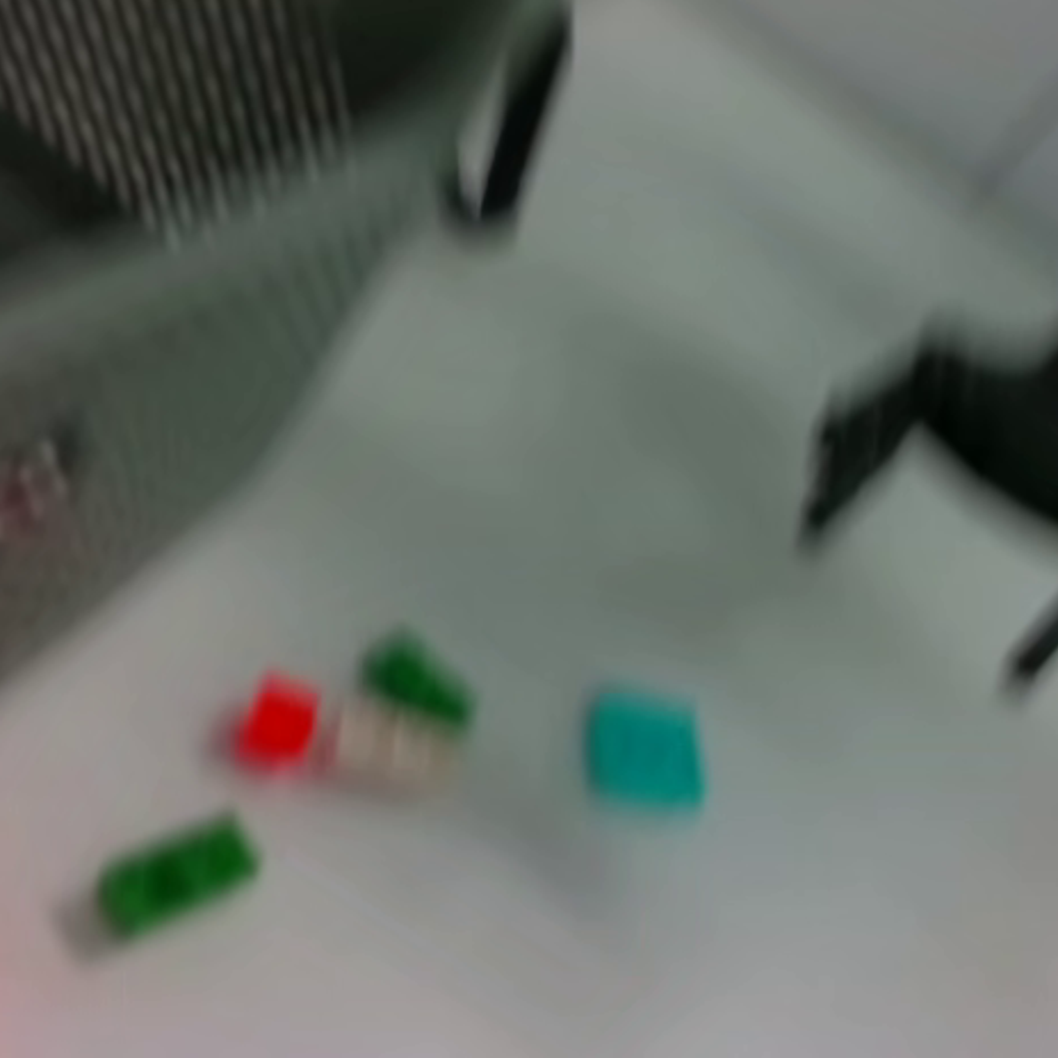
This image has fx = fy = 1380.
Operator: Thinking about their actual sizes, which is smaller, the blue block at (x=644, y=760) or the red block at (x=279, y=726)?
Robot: the red block
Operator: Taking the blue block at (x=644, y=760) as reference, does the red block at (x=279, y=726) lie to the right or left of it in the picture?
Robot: left
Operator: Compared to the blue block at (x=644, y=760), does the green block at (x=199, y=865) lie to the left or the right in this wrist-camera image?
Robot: left
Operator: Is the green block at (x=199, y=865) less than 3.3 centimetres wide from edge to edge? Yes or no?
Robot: yes
